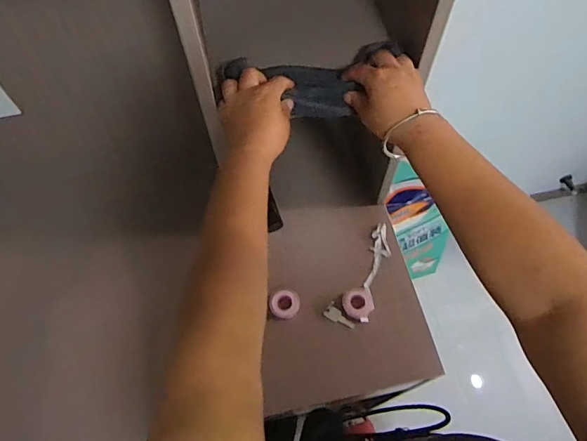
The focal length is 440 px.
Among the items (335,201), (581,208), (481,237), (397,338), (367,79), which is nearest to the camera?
(481,237)

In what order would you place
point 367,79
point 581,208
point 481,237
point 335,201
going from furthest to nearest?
point 581,208 > point 335,201 > point 367,79 > point 481,237

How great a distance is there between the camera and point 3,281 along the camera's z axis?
2.762 feet

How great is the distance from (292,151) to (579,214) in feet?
3.972

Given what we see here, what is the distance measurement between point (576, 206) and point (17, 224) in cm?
168.7

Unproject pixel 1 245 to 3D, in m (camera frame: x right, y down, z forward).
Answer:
(-0.570, 0.049, 0.853)

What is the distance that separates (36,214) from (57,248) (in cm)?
8.0

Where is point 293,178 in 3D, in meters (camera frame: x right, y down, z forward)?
(0.001, -0.087, 0.893)

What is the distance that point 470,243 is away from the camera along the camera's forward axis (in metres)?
0.401

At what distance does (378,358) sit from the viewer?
72.6cm

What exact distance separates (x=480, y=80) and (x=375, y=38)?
3.921ft

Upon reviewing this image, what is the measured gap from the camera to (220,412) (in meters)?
0.318

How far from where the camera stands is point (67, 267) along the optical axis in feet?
2.992

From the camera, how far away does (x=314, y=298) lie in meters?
0.740

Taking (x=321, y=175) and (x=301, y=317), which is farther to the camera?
(x=321, y=175)

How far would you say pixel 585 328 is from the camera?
318mm

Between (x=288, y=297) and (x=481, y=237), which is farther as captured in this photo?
(x=288, y=297)

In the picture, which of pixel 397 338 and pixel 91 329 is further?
pixel 91 329

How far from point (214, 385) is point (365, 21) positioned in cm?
51.3

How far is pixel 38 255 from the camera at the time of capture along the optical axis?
887 millimetres

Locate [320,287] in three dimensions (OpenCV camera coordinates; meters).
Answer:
(0.046, 0.114, 0.744)

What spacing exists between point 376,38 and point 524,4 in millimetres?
1208

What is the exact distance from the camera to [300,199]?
89.1 centimetres
